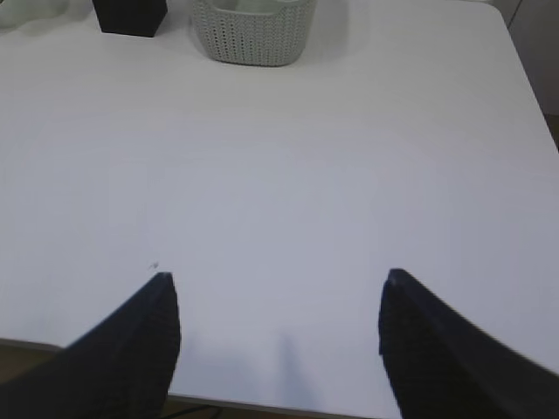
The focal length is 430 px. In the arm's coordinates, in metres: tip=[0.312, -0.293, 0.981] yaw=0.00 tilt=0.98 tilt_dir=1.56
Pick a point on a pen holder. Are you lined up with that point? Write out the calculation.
Pen holder: pixel (251, 32)
Where the gripper would land if lowered straight down: (266, 391)
Offset right in the picture: about -0.017 m
Offset up in the picture: about 0.376 m
Picture right, in the arm's axes = (cos(yaw), sin(yaw)) = (cos(0.00), sin(0.00)) = (1.000, 0.000)
Picture up, in the arm's axes = (-sin(yaw), cos(yaw)) = (0.000, 1.000)
Move = offset right * picture right + offset up * picture up = -0.017 * (1.000, 0.000) + 0.376 * (0.000, 1.000) = (-0.017, 0.376) m
Target = tip + move = (0.312, -0.293) + (-0.017, 0.376) = (0.295, 0.083) m
Length of the move = sqrt((-0.017)^2 + 0.376^2) = 0.376 m
Lined up (within 0.02 m)? 0.376 >= 0.02, so no
